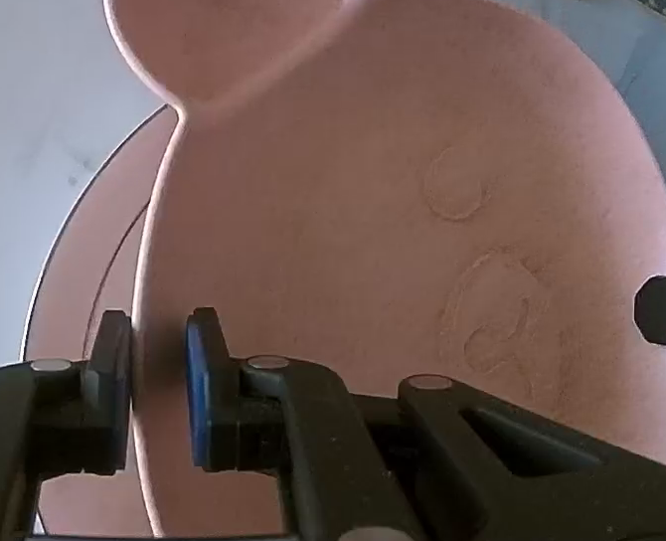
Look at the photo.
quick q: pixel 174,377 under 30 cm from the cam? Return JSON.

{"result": true}

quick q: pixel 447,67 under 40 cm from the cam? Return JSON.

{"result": true}

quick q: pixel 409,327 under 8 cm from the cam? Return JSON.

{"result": false}

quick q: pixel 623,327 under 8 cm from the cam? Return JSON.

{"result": false}

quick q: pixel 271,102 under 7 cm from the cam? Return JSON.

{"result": false}

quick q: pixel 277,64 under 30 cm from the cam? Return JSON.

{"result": true}

